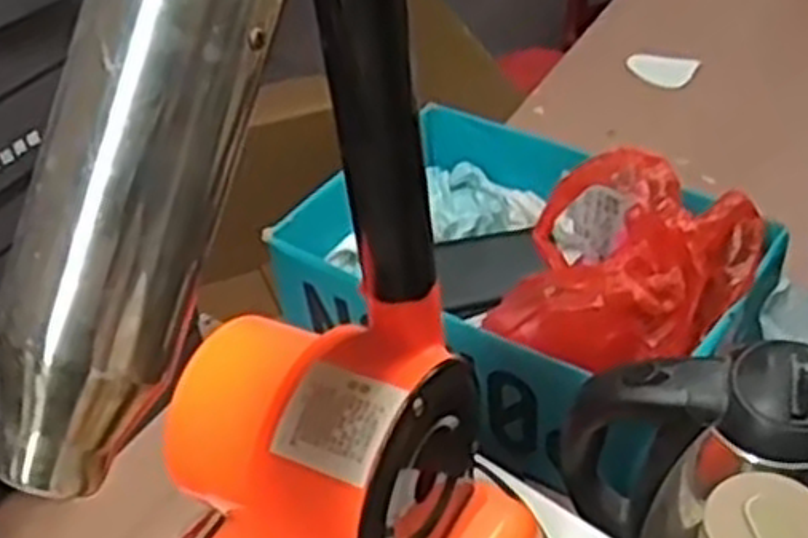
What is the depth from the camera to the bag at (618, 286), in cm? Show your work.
Opposite edges: (541, 212), (742, 299)
Real span across the line of sight ≈ 15.5 cm
Apparent span = sqrt((742 - 541)^2 + (299 - 212)^2) = 219 px
Focal length ≈ 1060 px
Depth = focal length * real span / apparent span = 1060 * 15.5 / 219 = 75.0 cm
